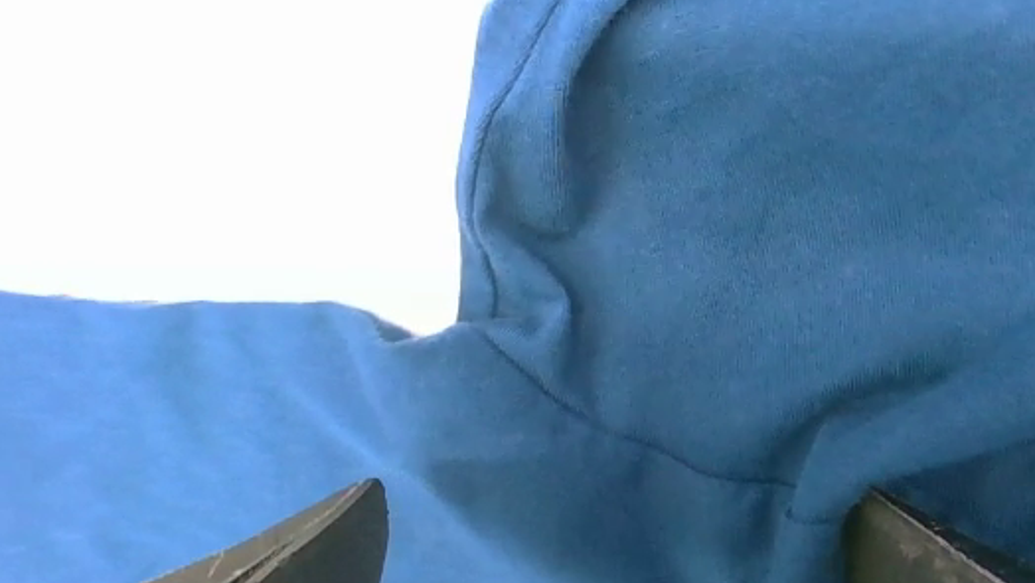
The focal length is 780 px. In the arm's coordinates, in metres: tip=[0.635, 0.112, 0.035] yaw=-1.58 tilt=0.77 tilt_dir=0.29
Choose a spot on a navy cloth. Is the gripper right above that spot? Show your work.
Navy cloth: at (840, 208)
Going straight down, the gripper lands at: (618, 488)
Error right in the picture ≈ 0.042 m
Error up in the picture ≈ 0.052 m
Picture right, in the arm's axes = (cos(yaw), sin(yaw)) = (cos(-1.58), sin(-1.58)) = (-0.009, -1.000)
Picture up, in the arm's axes = (-sin(yaw), cos(yaw)) = (1.000, -0.009)
Move = error right × picture right + error up × picture up = 0.042 × (-0.009, -1.000) + 0.052 × (1.000, -0.009) = (0.052, -0.042) m
New position = tip + move = (0.635, 0.112) + (0.052, -0.042) = (0.687, 0.070) m
Distance to move = √(0.052² + (-0.042)²) = 0.067 m
Lined up (within 0.02 m)? 0.067 ≥ 0.02, so no
